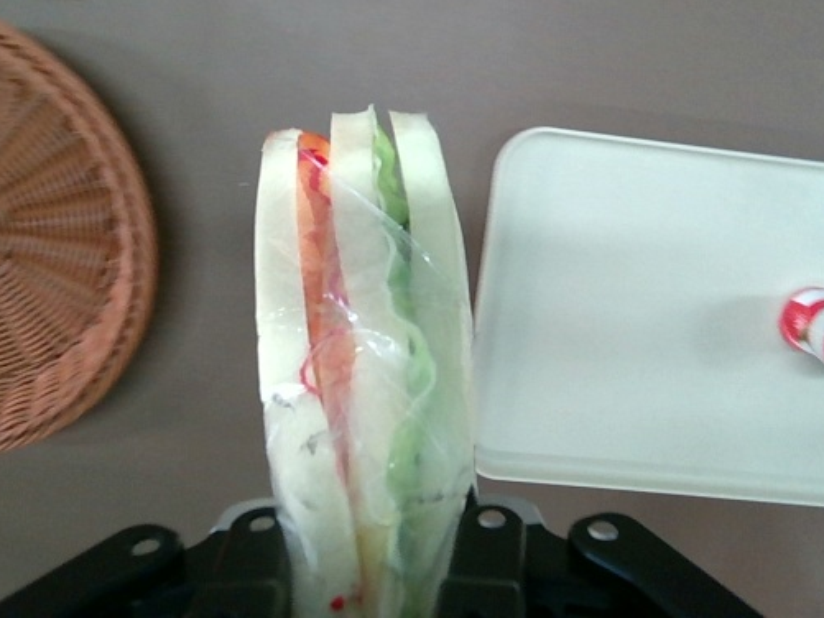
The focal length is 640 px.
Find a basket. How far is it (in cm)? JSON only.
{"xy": [28, 255], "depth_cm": 43.2}
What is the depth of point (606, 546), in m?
0.103
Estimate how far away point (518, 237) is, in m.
0.456
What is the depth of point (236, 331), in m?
0.463
